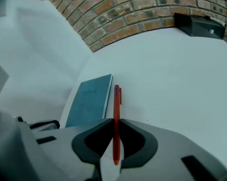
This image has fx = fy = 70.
How much deeper does the point at x=121, y=56 sit in the image than the blue notebook located at x=91, y=100, in inches? -> 2.1
whats closer to the camera the point at x=125, y=124 or the red pen located at x=116, y=104 -> point at x=125, y=124
how far is it the red pen located at x=116, y=104 to the blue notebook located at x=91, y=100
(in inches) -> 3.1
By what amount is the point at x=107, y=52 deeper than the point at x=110, y=67, in inches? -> 3.4
In this picture, how far from the camera is the point at x=119, y=60, in inches? -> 8.6
Which is nearest the camera out of the point at x=87, y=79 and the point at x=173, y=76? -> point at x=173, y=76
